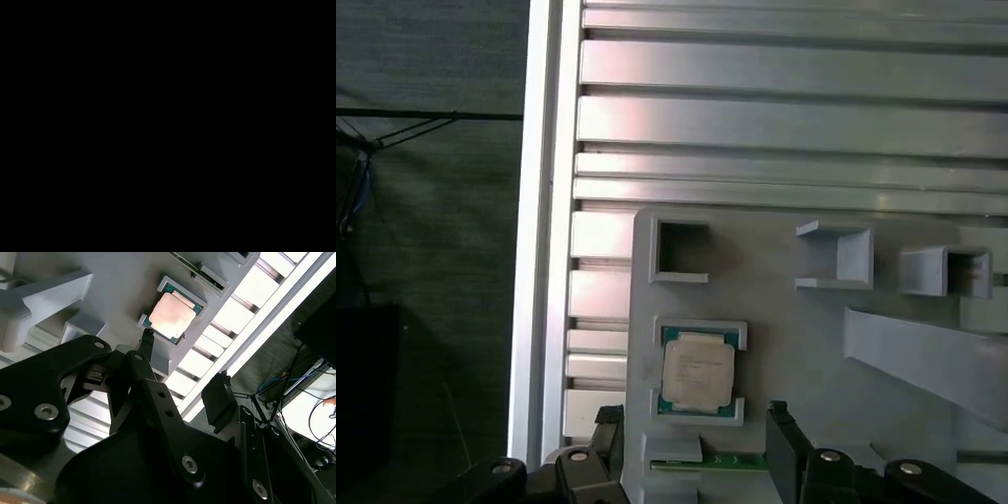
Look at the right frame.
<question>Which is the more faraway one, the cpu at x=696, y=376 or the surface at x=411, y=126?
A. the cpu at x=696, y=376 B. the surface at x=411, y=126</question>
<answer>B</answer>
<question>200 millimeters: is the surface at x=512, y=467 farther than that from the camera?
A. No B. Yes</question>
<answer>A</answer>
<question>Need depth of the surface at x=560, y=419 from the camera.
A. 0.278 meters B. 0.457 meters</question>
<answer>A</answer>
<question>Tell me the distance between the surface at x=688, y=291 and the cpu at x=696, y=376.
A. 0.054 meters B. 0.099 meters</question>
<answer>A</answer>
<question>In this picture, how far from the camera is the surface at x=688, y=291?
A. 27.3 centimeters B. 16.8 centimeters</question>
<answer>A</answer>
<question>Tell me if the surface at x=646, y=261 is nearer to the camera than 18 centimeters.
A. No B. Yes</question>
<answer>A</answer>
